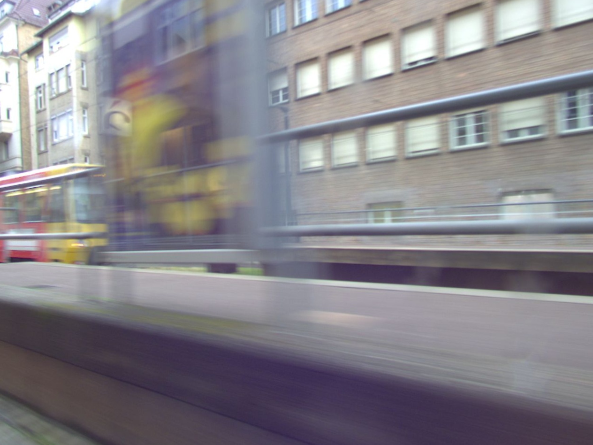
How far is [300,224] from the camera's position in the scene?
2077 millimetres

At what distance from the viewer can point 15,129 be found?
3973 centimetres

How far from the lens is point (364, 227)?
1783 mm

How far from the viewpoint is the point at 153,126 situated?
2.55m

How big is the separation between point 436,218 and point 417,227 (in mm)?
78

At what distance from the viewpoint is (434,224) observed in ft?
5.74

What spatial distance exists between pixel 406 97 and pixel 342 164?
38 centimetres

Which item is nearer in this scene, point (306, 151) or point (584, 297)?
point (306, 151)

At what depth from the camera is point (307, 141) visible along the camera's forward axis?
2.02m

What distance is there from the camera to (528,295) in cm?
327

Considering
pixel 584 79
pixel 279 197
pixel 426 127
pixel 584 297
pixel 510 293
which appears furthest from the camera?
pixel 510 293

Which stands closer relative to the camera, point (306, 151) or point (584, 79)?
point (584, 79)

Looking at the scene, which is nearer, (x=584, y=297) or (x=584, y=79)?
(x=584, y=79)

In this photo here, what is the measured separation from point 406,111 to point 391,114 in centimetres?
5

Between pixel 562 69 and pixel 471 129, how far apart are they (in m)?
0.29

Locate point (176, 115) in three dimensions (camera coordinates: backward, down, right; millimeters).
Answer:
(-2468, -556, -644)

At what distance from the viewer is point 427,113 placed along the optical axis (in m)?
1.80

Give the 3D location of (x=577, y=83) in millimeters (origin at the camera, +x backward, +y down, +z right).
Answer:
(-1476, -395, 816)

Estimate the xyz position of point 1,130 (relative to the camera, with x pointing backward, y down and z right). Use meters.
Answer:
(-39.40, -8.05, -26.32)

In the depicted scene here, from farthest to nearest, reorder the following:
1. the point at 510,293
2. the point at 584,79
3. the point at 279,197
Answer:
1. the point at 510,293
2. the point at 279,197
3. the point at 584,79

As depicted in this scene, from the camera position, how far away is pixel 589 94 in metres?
1.51

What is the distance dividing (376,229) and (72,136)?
116 feet

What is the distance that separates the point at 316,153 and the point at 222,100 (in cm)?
48
